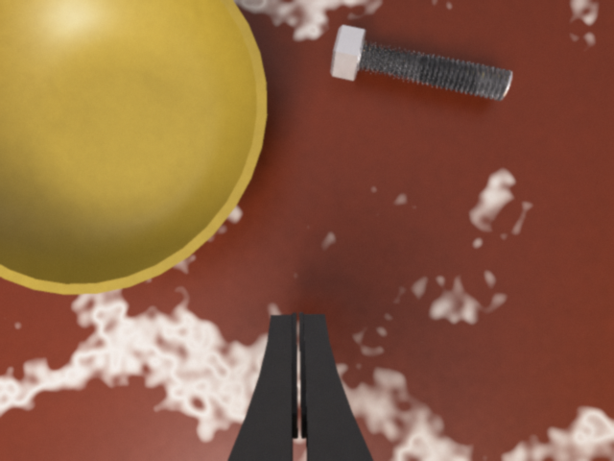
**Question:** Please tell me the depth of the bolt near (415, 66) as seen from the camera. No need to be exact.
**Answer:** 13 cm

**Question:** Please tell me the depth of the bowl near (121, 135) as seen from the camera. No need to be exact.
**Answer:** 14 cm

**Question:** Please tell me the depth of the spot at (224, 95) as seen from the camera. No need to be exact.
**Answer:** 14 cm

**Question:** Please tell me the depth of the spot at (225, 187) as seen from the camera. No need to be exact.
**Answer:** 12 cm

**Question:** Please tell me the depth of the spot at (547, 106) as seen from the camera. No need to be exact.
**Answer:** 14 cm

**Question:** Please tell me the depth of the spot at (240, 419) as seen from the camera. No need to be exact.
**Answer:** 13 cm

